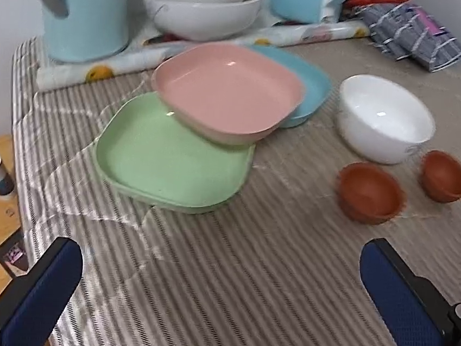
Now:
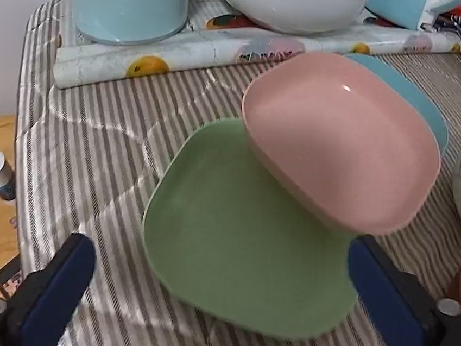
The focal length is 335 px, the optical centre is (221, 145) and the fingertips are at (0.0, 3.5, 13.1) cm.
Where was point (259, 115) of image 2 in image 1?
[169, 85]
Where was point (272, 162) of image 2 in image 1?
[179, 110]
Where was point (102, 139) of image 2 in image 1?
[71, 119]
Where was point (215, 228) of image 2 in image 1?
[144, 157]
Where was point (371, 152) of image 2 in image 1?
[251, 96]
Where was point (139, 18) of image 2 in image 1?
[91, 42]
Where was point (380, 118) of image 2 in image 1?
[257, 76]
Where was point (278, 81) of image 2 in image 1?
[181, 64]
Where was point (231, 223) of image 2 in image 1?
[155, 153]
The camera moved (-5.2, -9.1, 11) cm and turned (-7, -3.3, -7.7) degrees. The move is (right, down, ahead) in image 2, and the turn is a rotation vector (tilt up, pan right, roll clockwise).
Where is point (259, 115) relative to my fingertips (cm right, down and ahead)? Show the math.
Match in image 1: (169, 85)
Lens distortion: small
Corrected for the turn = (169, 85) rotated by (7, 3.3, 7.7) degrees = (199, 37)
Disparity in y = 37 - 115 = -78 px
Pixels from centre = 37 - 145 = -108 px
Depth = (focal length * move down - pixels from centre * move ahead) / disparity = (335 * (-9.1) - (-108) * 11) / (-78) = (-3048.5 - (-1188)) / (-78) = -1860.5 / (-78) = 23.9 cm
Right of the camera = (x - centre x) * depth / focal length = (259 - 221) * 23.9 / 335 = 2.7 cm
Down from the camera = (y - centre y) * depth / focal length = (115 - 145) * 23.9 / 335 = -2.1 cm
Offset = (right, down, depth) - fingertips = (2.7, -2.1, 23.9) - (0.0, 3.5, 13.1) = (2.7, -5.6, 10.8) cm
Would closing now pinch that exact spot? no
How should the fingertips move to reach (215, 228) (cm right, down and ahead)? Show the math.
Match in image 1: (144, 157)
Lens distortion: small
Corrected for the turn = (144, 157) rotated by (7, 3.3, 7.7) degrees = (166, 107)
Disparity in y = 107 - 228 = -121 px
Pixels from centre = 107 - 145 = -38 px
Depth = (focal length * move down - pixels from centre * move ahead) / disparity = (335 * (-9.1) - (-38) * 11) / (-121) = (-3048.5 - (-418)) / (-121) = -2630.5 / (-121) = 21.7 cm
Right of the camera = (x - centre x) * depth / focal length = (215 - 221) * 21.7 / 335 = -0.4 cm
Down from the camera = (y - centre y) * depth / focal length = (228 - 145) * 21.7 / 335 = 5.4 cm
Offset = (right, down, depth) - fingertips = (-0.4, 5.4, 21.7) - (0.0, 3.5, 13.1) = (-0.4, 1.9, 8.6) cm
Would closing now pinch that exact spot? no
